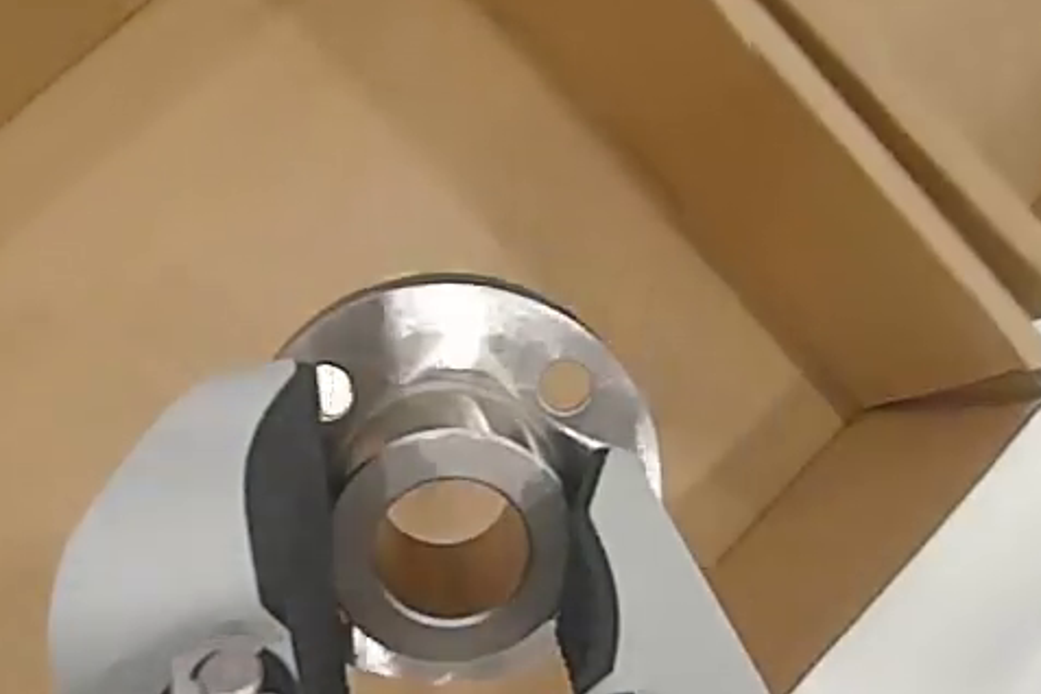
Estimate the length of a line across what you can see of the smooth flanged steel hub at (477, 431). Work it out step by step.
True span: about 5.2 cm
Opposite edges: (444, 279), (529, 660)
Span in the image = sqrt((529 - 444)^2 + (660 - 279)^2) = 390 px
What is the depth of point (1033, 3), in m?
0.296
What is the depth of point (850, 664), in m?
0.276
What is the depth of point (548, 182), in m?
0.269
